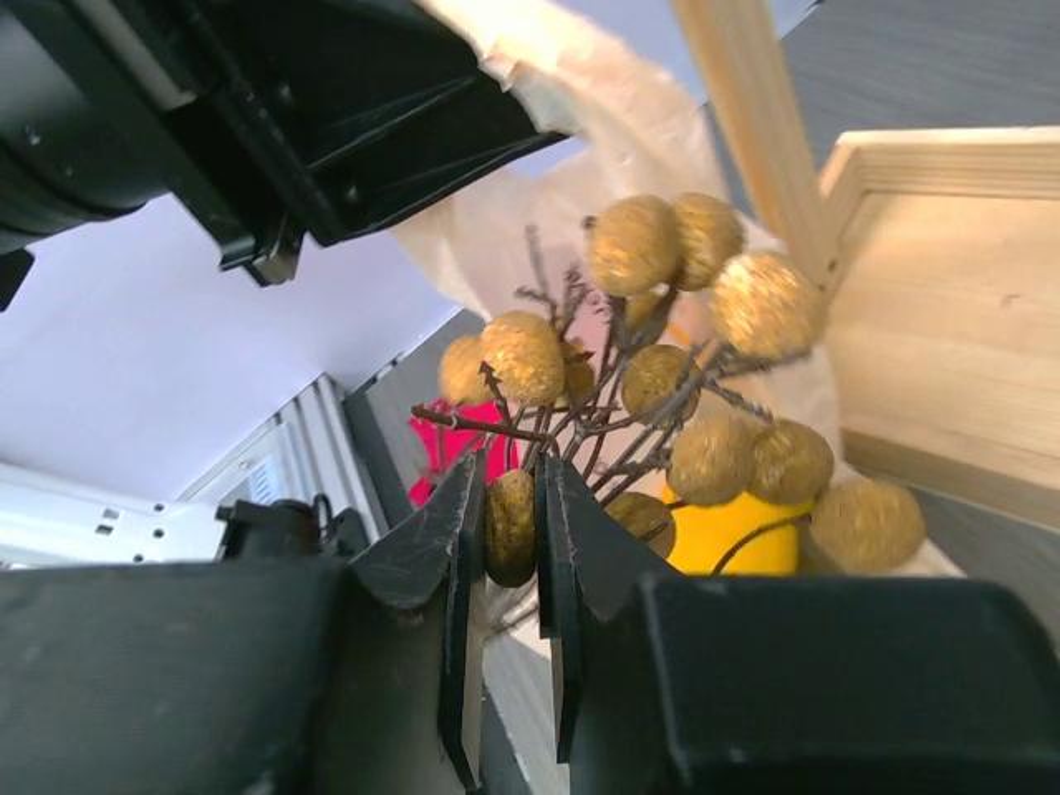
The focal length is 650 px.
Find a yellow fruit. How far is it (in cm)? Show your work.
Pixel: (520, 346)
Endpoints: (482, 358), (562, 358)
Size in pixels = 562 - 482 = 80 px
Real size ≈ 1.8 cm
Depth = focal length · real size / size in pixels = 650 · 1.8 / 80 = 14.6 cm
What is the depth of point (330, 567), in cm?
3.9
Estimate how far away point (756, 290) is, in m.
0.137
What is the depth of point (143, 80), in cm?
13.3
